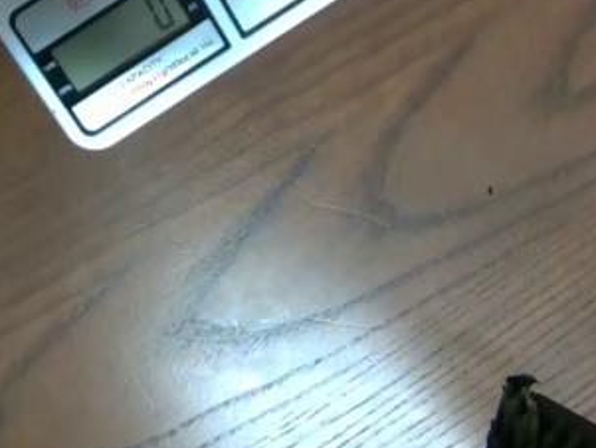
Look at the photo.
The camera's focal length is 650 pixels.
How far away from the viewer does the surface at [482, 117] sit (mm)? 297 mm.
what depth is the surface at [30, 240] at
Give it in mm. 257 mm.
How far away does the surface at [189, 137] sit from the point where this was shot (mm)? 267 mm.
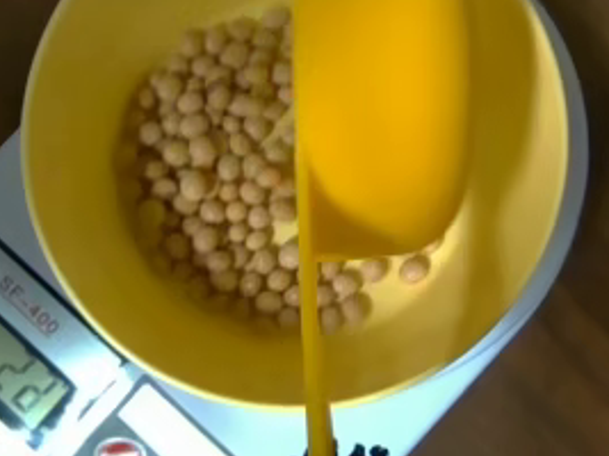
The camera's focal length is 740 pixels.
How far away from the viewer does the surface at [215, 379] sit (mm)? 161 mm.
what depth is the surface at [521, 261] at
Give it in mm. 160 mm.
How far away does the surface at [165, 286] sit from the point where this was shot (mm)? 191 mm.
